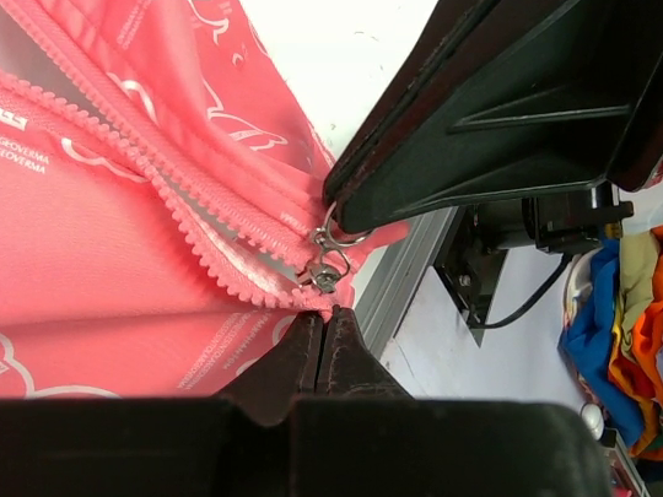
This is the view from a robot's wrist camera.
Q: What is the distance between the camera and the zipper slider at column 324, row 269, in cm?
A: 14.1
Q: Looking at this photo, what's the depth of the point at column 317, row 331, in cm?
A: 11.9
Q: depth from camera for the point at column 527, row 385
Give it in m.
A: 0.580
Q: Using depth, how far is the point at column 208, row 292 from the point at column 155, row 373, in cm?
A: 3.6
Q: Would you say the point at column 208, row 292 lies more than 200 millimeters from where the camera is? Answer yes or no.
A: no
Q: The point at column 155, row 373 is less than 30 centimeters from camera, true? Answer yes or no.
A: yes
